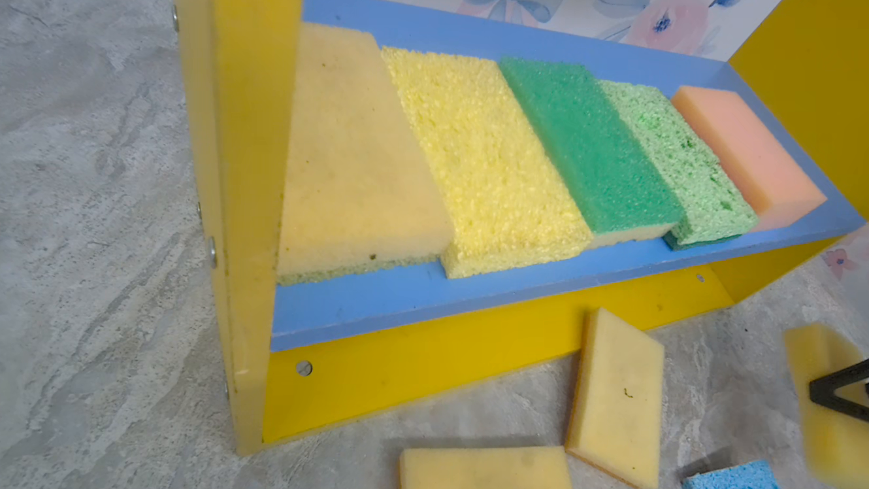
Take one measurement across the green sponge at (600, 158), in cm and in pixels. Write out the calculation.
Actual span ≈ 11.5 cm
Opposite edges: (552, 63), (642, 239)
Span in pixels = √((642 − 552)² + (239 − 63)²) = 198 px
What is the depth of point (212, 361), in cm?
27.0
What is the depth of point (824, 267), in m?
0.63
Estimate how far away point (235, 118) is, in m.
0.07
